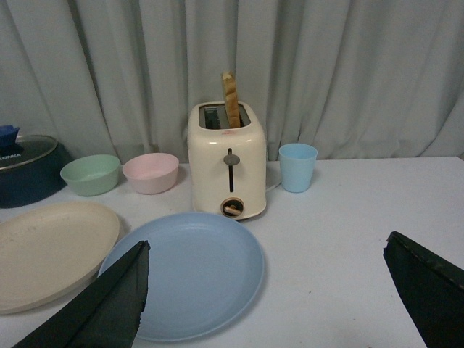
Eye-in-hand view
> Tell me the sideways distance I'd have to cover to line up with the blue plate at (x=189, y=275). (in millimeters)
left: 67 millimeters
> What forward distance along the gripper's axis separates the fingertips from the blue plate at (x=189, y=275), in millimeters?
200 millimeters
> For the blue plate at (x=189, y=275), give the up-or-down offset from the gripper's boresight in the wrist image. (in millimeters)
down: 247 millimeters
